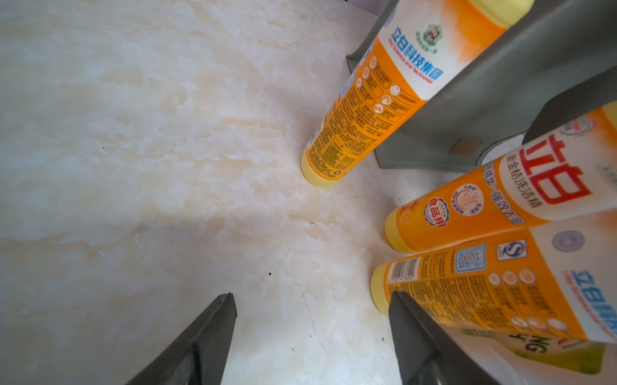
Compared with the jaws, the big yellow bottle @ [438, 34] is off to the right.
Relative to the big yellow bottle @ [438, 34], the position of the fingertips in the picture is lower.
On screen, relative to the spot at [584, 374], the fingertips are higher.
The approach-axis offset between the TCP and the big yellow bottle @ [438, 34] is 0.07 m.
